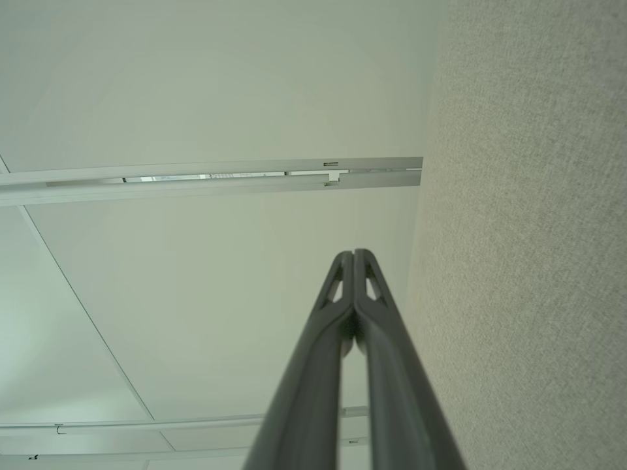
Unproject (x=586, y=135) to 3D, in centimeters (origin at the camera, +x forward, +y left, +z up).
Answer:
(14.3, -13.4, 4.9)

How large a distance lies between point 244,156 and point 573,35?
2.278 feet

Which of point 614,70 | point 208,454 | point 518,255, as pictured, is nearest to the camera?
point 614,70

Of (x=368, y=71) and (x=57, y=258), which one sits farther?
(x=57, y=258)

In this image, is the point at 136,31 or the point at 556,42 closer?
the point at 556,42

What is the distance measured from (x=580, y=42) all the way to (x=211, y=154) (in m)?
0.734

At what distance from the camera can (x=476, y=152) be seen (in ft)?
0.834

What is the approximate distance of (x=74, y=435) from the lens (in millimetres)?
1336

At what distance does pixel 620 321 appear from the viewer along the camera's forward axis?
0.129 metres

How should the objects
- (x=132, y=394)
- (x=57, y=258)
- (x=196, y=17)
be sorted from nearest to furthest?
(x=196, y=17), (x=57, y=258), (x=132, y=394)

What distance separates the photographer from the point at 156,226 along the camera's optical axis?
865 mm

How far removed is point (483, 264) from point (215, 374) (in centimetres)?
112.9

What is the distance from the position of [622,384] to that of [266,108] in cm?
72.1

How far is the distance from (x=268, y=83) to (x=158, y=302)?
0.702 metres

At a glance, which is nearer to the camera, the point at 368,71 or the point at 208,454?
the point at 368,71

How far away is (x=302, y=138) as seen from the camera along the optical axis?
2.448ft

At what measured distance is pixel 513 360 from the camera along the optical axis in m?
0.209

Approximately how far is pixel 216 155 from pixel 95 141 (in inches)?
10.68

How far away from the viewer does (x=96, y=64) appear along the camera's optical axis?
0.683 metres

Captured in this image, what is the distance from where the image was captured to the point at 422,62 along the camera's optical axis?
0.652 metres

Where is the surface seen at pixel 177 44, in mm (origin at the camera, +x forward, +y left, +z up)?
(658, 272, 383)

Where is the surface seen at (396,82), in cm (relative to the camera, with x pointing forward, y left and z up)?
(67.4, -17.8, 32.8)

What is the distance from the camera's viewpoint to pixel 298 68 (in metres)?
0.670
